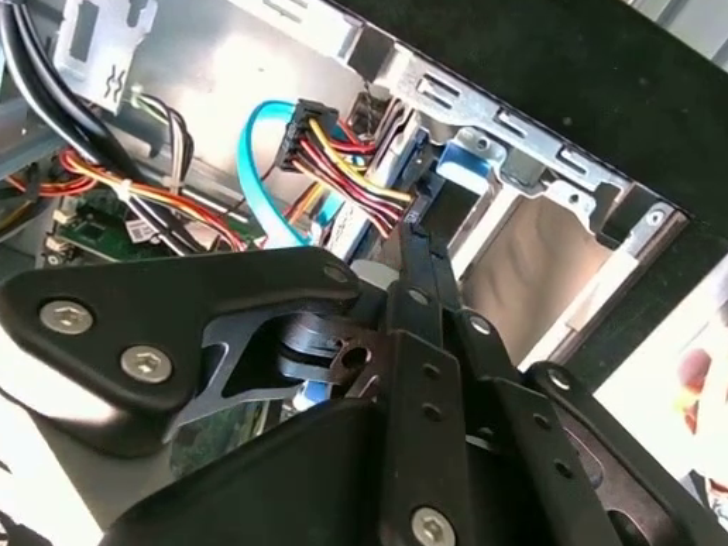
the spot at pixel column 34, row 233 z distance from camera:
36.7 cm
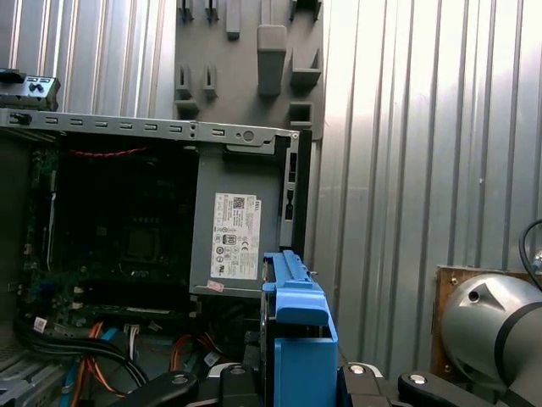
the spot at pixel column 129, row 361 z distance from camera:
37.9 cm
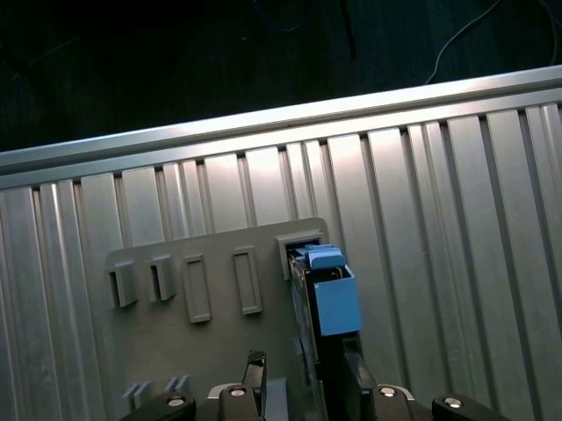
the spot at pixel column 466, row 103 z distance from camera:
33.4 cm
